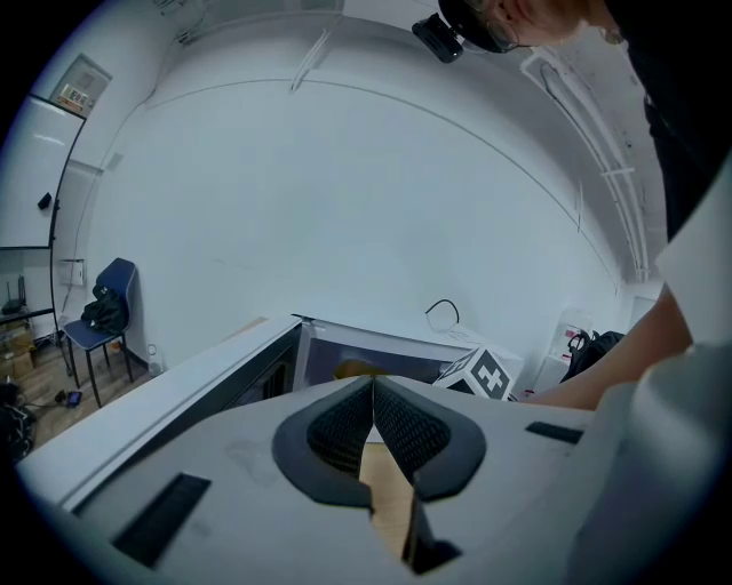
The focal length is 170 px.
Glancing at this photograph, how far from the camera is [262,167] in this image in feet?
2.003

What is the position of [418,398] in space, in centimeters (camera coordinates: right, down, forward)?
(2.5, 5.4, 7.8)

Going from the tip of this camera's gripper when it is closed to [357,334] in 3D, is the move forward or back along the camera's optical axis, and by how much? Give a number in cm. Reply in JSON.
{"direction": "forward", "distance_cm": 13.1}

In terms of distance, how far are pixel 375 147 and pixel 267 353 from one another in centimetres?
91.0

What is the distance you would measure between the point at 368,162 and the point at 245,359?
85.8cm

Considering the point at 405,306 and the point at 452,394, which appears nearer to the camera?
the point at 452,394

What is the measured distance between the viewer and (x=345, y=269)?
734 mm

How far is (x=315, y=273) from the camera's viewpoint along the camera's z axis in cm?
72.0

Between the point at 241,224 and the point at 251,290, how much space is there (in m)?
0.302

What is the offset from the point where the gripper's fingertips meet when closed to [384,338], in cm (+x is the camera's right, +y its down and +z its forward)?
(1.7, 1.5, 13.7)

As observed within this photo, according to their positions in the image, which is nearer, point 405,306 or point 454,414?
point 454,414

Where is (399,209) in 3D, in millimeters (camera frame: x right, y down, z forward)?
(143, -371, 725)

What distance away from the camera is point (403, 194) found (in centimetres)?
71.6

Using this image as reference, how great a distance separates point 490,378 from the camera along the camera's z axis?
0.530ft

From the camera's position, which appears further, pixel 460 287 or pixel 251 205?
pixel 460 287

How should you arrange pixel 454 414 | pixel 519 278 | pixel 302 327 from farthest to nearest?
pixel 519 278, pixel 302 327, pixel 454 414

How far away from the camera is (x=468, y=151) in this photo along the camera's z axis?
72.0 cm

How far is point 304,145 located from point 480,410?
97.7 cm

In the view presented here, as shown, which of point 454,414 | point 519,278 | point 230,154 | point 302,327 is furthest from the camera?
point 519,278

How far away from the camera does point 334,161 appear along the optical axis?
2.148 feet

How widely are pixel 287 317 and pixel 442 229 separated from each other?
0.794 metres

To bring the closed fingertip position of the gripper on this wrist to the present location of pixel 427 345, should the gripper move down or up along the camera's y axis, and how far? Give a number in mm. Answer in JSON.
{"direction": "down", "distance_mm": 32}

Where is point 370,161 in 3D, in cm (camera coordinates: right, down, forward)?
(1.0, -59.3, 67.4)

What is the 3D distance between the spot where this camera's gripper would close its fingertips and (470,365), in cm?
12.4

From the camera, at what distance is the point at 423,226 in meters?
0.750

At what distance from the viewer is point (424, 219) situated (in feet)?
2.447

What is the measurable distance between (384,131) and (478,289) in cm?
94.0
